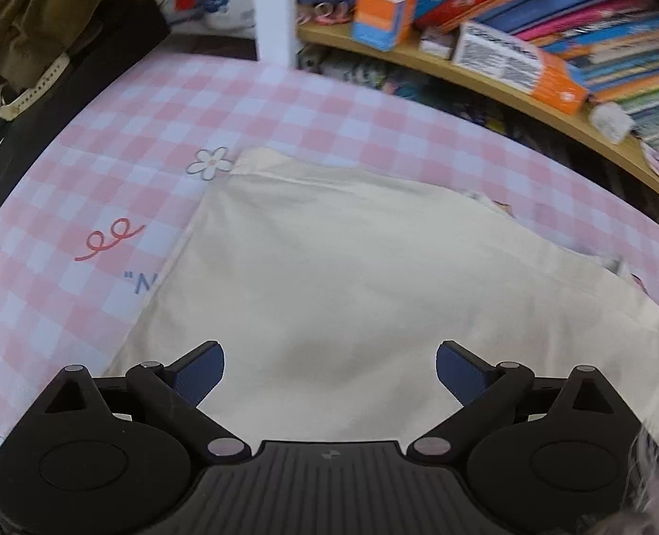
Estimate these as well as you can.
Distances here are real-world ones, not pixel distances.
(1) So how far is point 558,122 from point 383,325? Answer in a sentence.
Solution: Measured point to point, point 558,122 and point 383,325 are 286 mm apart.
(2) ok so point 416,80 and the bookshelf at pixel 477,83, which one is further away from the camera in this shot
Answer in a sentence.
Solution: In this photo, of point 416,80 and the bookshelf at pixel 477,83, the more distant one is point 416,80.
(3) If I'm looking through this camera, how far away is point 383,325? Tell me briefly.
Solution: From the lens, point 383,325 is about 212 mm away.
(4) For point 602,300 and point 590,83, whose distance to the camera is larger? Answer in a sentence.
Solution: Of the pair point 602,300 and point 590,83, the one farther out is point 590,83.
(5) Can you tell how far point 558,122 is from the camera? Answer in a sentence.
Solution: In this image, the depth of point 558,122 is roughly 286 mm.
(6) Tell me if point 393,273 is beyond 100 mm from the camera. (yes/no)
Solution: yes
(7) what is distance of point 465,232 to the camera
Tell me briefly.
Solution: Point 465,232 has a depth from the camera of 249 mm.
